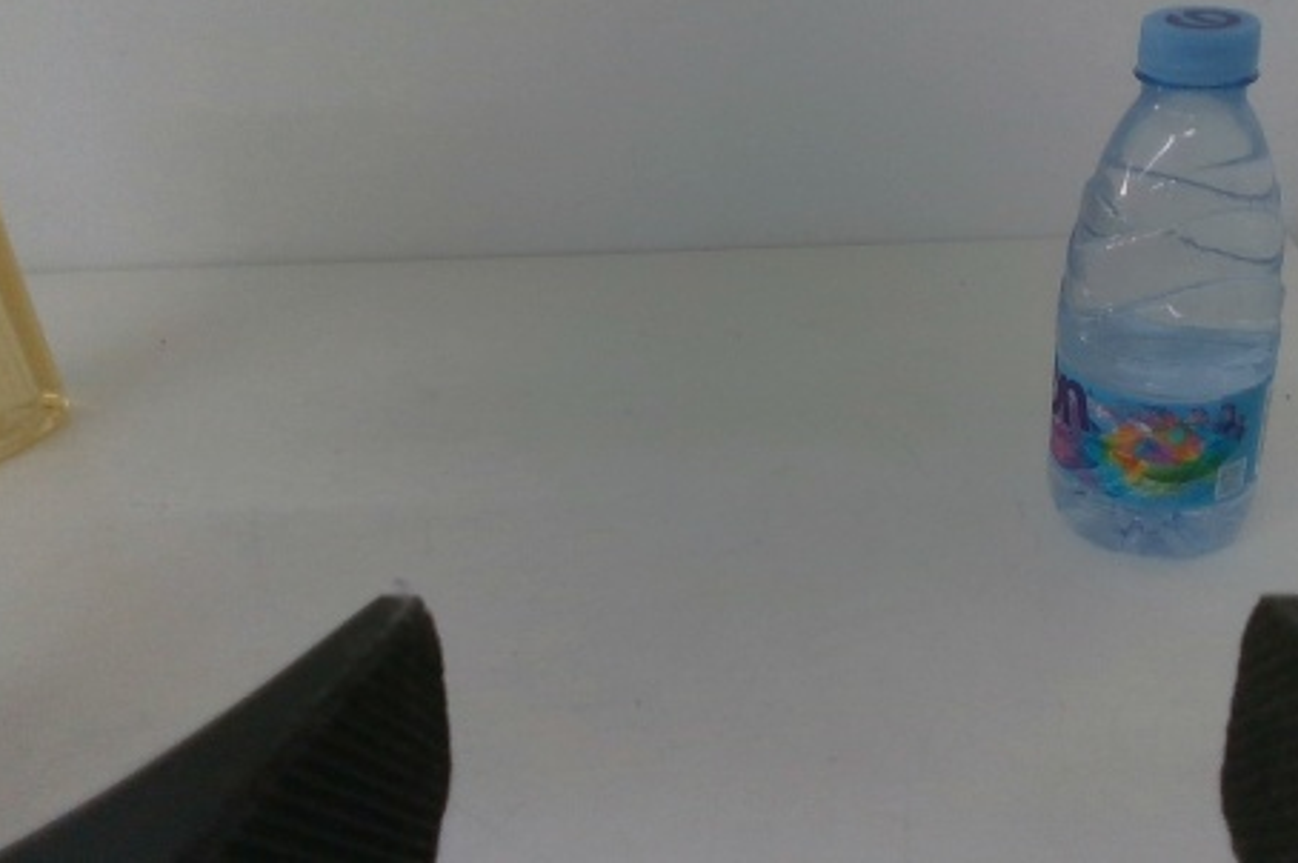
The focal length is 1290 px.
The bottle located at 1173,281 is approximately 6.1 centimeters in width.
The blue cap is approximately 3.0 centimeters in width.
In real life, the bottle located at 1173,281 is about 16.4 centimeters long.
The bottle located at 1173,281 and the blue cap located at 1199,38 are 6.8 centimeters apart.
